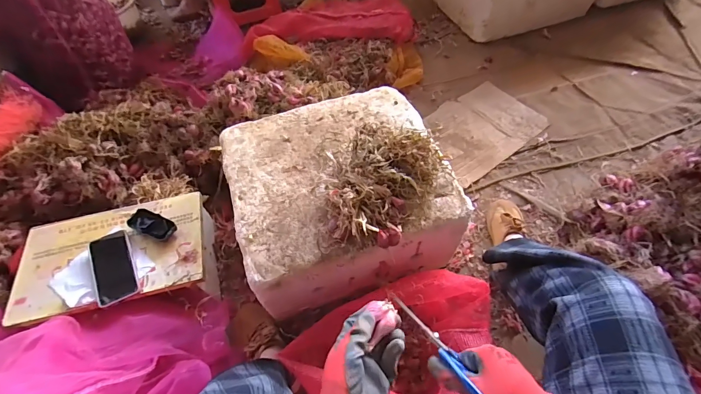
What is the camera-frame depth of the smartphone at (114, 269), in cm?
71.3
